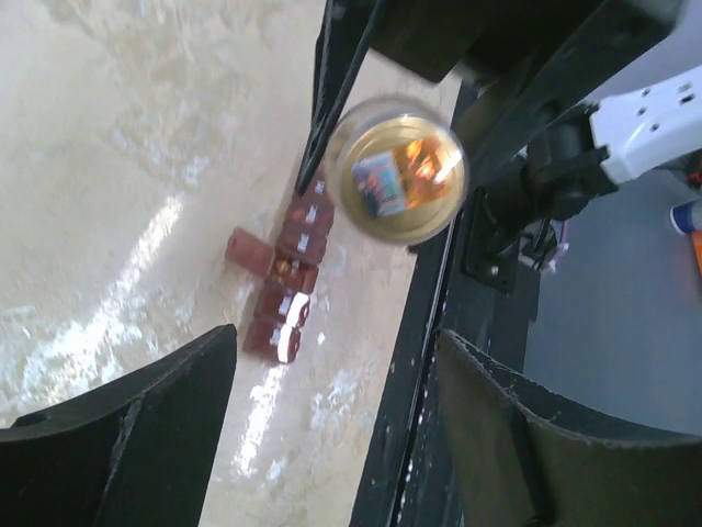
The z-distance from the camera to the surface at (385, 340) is 399 mm.
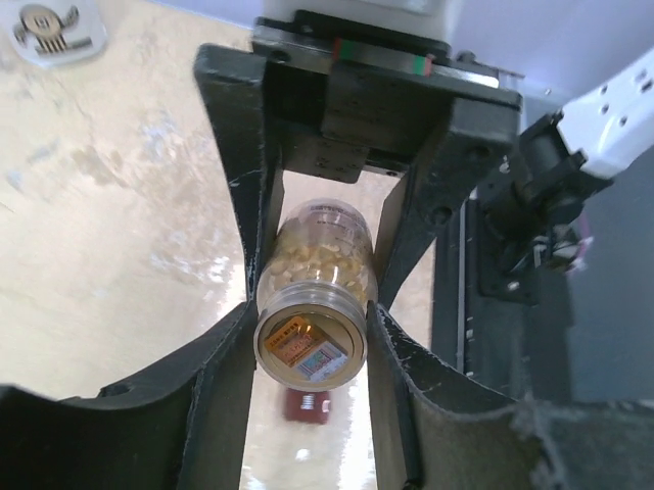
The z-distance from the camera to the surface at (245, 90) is 120 mm.
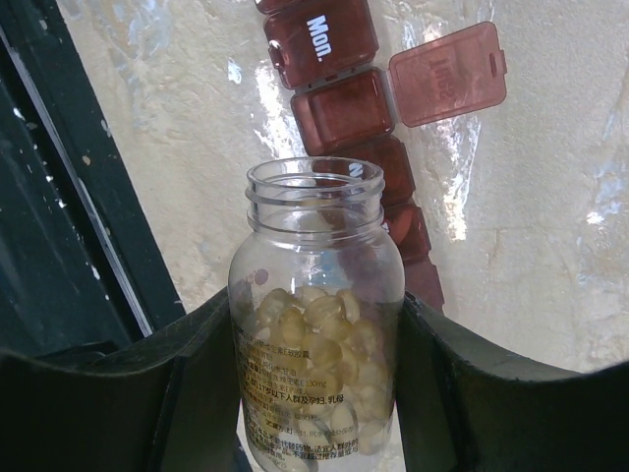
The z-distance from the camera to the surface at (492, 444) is 62 mm.
